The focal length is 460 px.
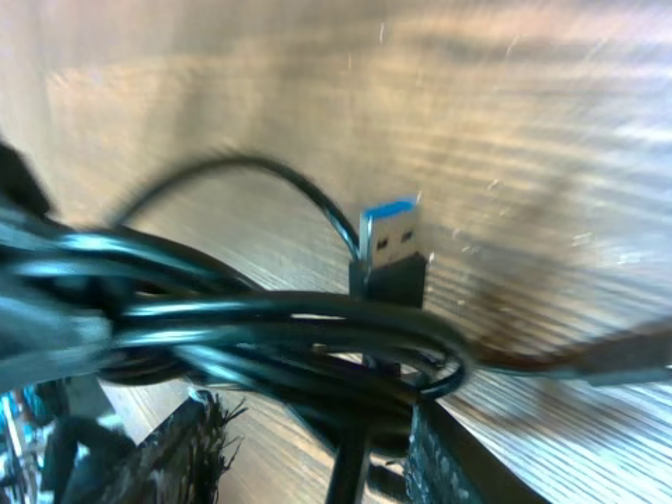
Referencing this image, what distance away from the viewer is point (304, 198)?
0.732 ft

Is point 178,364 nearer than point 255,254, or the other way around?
point 178,364

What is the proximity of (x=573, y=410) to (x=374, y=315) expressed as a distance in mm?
86

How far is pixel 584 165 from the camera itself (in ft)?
0.420

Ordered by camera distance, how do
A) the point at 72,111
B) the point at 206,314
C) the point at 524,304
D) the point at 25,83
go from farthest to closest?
1. the point at 25,83
2. the point at 72,111
3. the point at 524,304
4. the point at 206,314

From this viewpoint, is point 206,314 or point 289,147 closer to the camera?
point 206,314

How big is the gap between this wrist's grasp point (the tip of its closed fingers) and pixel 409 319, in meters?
0.027

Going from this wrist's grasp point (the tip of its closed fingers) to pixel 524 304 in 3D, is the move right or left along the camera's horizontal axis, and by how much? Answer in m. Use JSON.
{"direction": "right", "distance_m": 0.063}

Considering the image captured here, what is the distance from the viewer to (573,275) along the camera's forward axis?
0.134 meters

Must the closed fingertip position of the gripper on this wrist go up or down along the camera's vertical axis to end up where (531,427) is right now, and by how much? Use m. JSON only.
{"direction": "down", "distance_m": 0.023}

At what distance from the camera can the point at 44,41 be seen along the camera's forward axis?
0.610 metres

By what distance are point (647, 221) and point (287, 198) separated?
0.158 m

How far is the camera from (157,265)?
9.2 cm

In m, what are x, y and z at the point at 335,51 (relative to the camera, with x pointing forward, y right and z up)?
(0.194, 0.000, 0.086)

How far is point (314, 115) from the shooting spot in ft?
0.688

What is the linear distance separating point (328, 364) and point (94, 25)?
48.0 cm

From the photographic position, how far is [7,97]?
0.643 metres

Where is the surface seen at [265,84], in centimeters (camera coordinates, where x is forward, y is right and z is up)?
(23.6, -3.7, 8.8)

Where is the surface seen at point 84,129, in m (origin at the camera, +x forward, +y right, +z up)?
(0.510, -0.289, 0.141)

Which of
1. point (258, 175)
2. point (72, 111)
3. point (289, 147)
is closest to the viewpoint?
point (289, 147)

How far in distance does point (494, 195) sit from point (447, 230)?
0.022 m

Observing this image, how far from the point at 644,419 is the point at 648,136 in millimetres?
76

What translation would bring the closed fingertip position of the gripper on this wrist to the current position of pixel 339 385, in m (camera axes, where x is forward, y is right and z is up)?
(0.010, 0.004, 0.004)

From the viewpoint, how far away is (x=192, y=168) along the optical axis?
312 mm

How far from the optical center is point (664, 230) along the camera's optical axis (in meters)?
0.116

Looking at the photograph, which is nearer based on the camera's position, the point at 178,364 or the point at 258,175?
the point at 178,364

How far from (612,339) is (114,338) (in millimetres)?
128
